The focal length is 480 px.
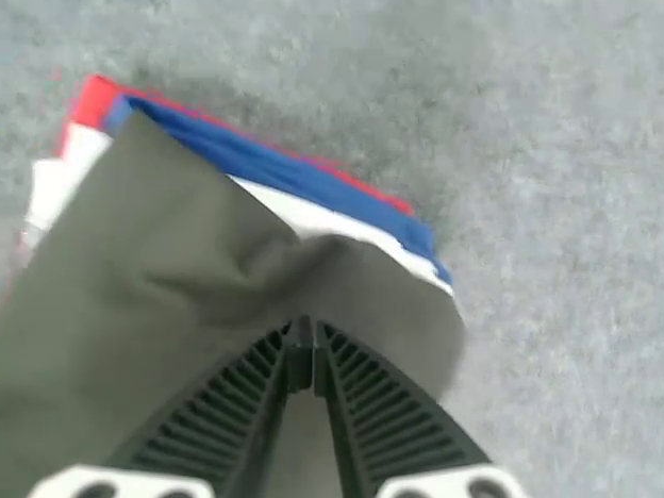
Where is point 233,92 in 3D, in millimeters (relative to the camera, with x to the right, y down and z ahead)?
(-43, -69, 214)

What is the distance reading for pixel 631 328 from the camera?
0.285 m

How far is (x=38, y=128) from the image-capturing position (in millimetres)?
192

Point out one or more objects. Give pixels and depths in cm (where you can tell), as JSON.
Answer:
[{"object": "white shirt", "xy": [314, 214]}, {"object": "red shirt", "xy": [94, 96]}, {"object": "blue shirt", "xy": [260, 166], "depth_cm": 18.7}, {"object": "folded dark olive-grey shirt", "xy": [154, 272]}]

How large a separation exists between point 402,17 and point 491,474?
0.219 meters

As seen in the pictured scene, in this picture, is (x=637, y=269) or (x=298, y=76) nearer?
(x=298, y=76)

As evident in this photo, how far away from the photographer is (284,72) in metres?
0.220

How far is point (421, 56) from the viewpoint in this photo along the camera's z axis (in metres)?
0.239

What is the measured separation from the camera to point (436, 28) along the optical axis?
0.791ft

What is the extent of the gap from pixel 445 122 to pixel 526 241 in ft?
0.258

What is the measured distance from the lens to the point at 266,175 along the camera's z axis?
18.7 centimetres

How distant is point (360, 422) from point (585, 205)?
0.233 metres

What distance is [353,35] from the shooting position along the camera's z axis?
0.229 metres

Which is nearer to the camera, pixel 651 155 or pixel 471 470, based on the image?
pixel 471 470

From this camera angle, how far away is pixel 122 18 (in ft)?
0.656

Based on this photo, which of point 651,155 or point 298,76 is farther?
point 651,155

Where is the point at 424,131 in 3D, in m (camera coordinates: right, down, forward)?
(0.046, -0.059, 0.241)

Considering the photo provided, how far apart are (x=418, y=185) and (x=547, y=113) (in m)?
0.088
